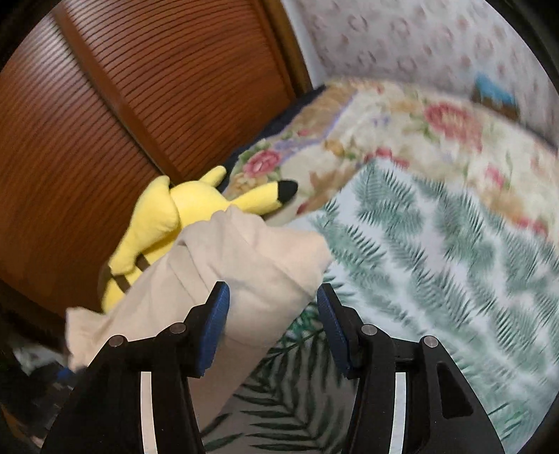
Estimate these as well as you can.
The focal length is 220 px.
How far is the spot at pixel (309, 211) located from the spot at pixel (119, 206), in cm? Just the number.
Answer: 56
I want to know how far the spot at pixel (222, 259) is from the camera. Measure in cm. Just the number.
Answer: 12
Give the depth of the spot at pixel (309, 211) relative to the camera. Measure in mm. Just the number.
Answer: 478
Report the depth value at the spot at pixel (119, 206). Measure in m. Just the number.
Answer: 0.53
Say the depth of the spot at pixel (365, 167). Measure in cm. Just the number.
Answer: 51
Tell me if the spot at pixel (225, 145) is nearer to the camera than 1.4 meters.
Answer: yes
